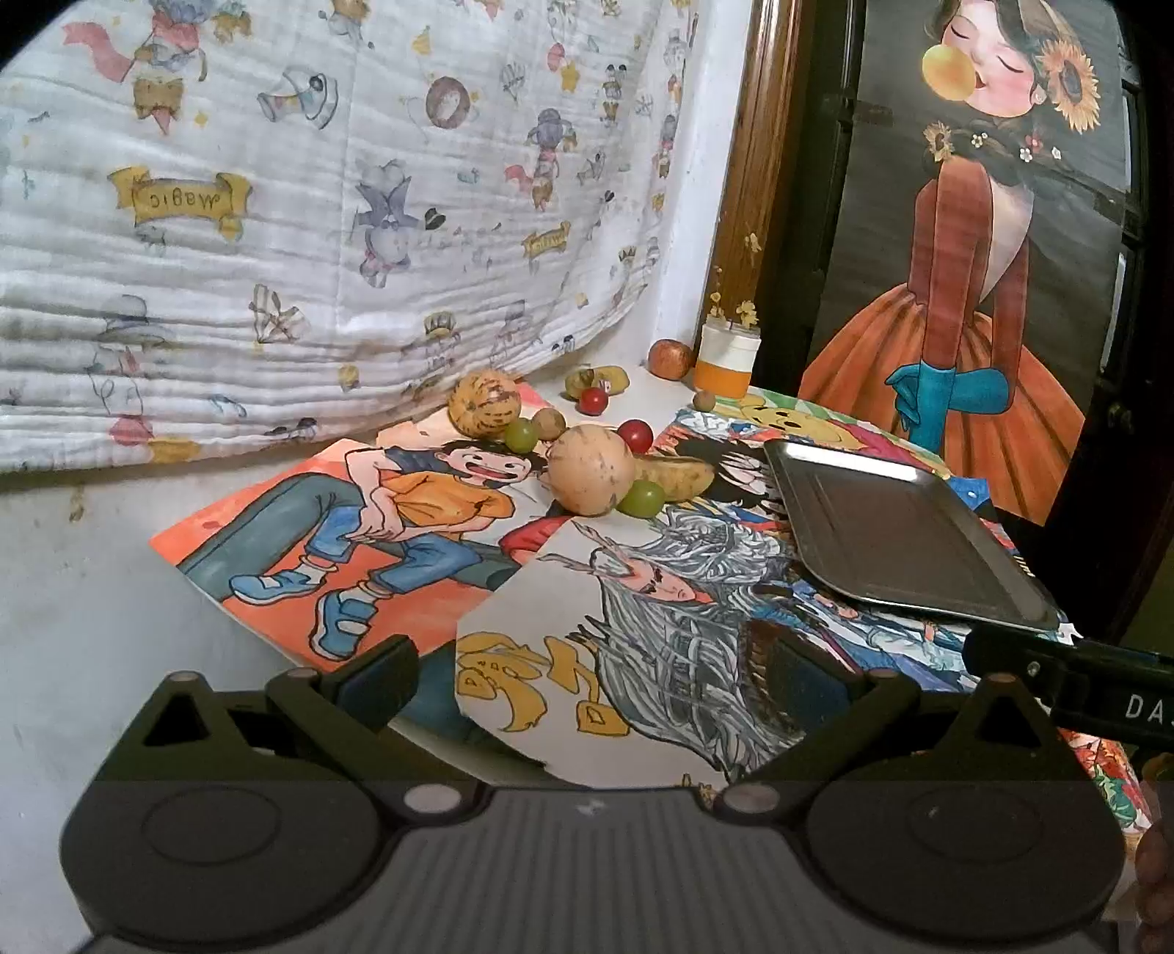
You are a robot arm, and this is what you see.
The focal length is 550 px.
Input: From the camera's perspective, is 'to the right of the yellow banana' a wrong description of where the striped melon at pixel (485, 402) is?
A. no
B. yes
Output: B.
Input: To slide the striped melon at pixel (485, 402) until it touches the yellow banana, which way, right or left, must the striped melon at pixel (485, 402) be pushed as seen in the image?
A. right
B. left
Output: A.
